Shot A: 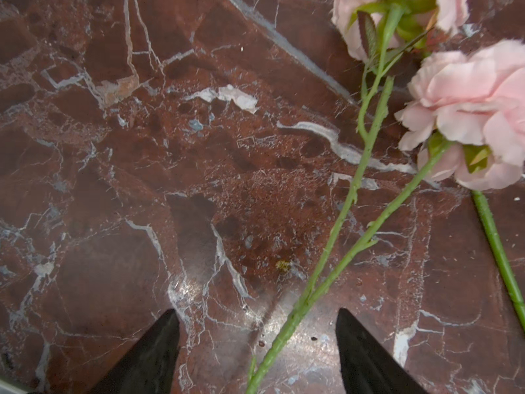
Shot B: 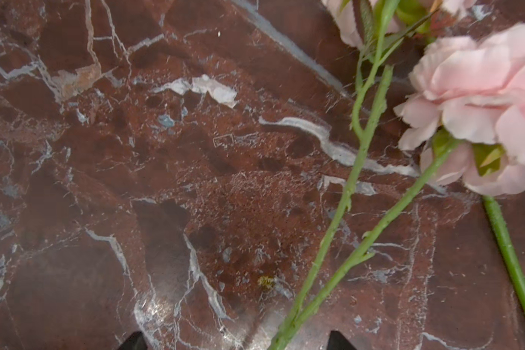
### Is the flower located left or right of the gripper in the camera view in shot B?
right

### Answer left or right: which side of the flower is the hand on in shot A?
left

